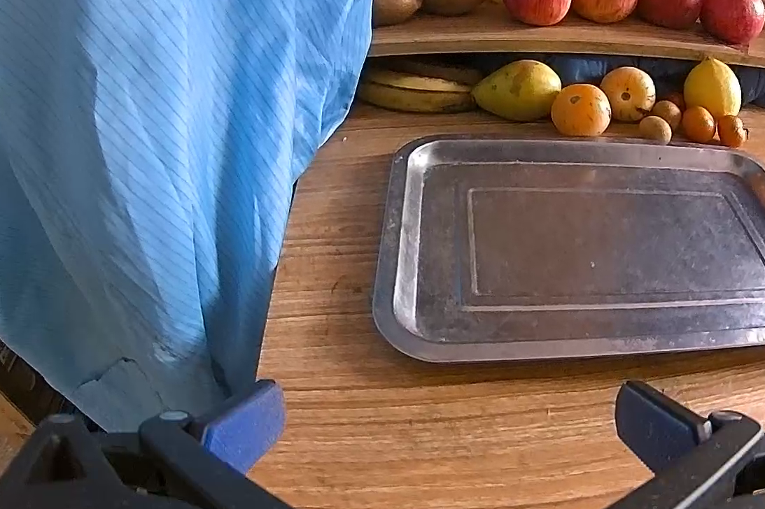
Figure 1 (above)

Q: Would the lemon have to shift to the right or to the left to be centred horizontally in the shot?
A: left
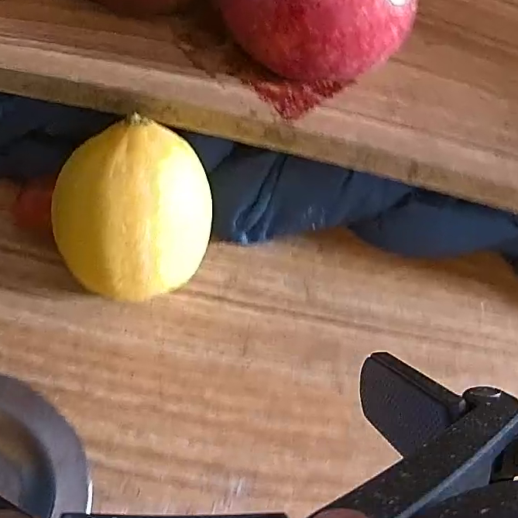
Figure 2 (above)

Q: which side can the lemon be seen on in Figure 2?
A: left
